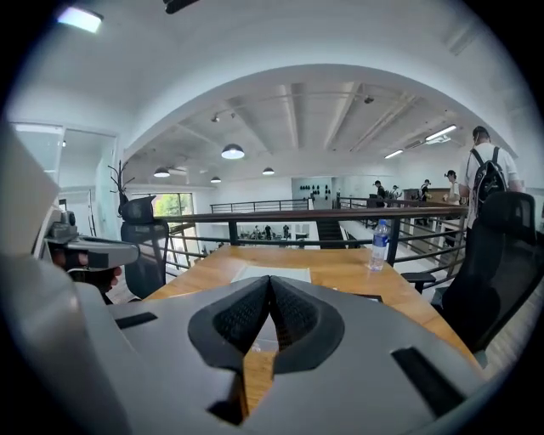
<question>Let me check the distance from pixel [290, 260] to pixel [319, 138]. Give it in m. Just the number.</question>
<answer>5.553</answer>
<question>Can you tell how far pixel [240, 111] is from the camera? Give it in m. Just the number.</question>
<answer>2.835</answer>
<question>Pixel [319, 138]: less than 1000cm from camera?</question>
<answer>Yep.</answer>
